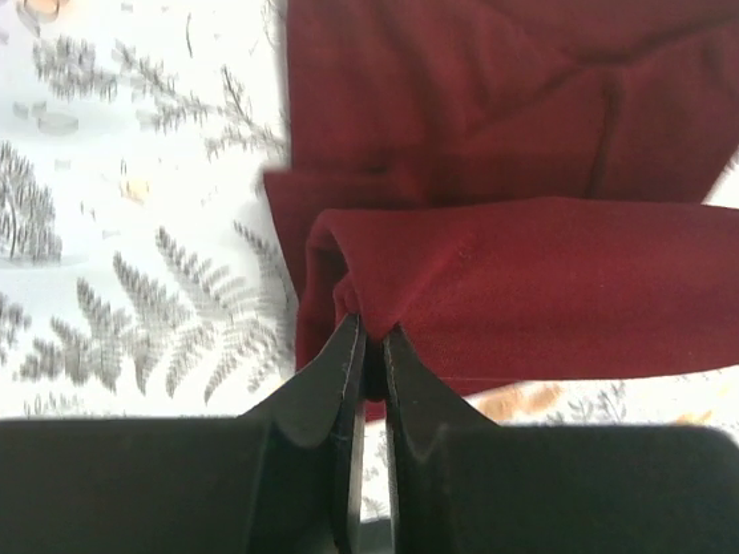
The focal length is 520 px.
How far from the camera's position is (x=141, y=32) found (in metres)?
0.161

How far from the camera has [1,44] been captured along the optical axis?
150 millimetres

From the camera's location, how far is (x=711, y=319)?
0.560 ft

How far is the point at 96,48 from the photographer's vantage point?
0.159 meters

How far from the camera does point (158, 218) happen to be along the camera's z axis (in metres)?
0.198

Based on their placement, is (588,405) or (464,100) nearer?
(464,100)

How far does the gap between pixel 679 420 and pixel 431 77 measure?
45.8cm

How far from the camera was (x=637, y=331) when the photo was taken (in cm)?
16.5

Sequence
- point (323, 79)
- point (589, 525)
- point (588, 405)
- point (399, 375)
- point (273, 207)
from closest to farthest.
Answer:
1. point (589, 525)
2. point (399, 375)
3. point (323, 79)
4. point (273, 207)
5. point (588, 405)

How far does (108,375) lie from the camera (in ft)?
0.756

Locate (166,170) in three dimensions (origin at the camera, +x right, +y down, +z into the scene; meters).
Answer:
(-0.073, -0.039, 0.188)

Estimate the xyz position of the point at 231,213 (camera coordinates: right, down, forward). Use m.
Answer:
(-0.055, -0.025, 0.207)

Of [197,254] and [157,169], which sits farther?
[197,254]

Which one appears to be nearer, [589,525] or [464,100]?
[589,525]

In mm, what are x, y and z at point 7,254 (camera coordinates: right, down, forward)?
(-129, -8, 185)

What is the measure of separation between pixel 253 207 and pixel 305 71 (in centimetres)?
5.7

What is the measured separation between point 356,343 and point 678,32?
0.722ft

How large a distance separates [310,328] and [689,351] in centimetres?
14.0

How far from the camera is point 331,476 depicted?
0.077 m

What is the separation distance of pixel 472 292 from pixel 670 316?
7.1 centimetres

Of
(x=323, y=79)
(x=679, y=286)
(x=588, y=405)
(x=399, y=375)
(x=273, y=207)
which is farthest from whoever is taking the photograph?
(x=588, y=405)

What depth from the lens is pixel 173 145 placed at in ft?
0.604

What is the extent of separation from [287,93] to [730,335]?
0.175 m
